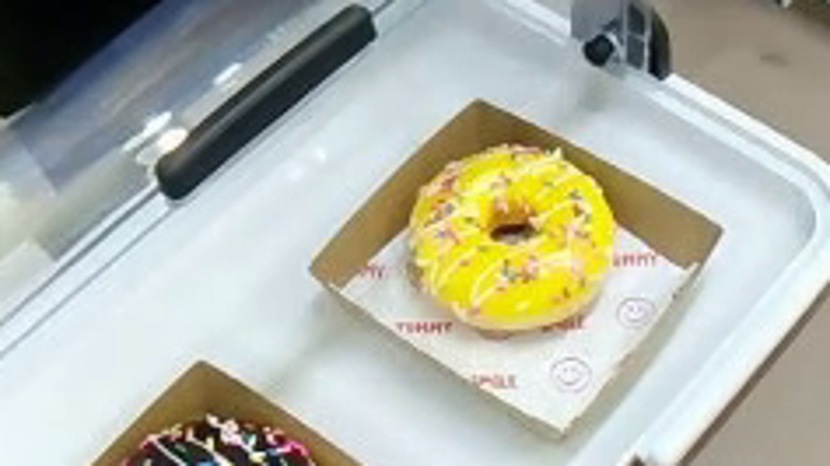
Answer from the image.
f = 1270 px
**How broad is the yellow donut? Use m. Digits only.**
0.092

**What's the camera's distance to the yellow donut? Use m. Digits only.**
0.578

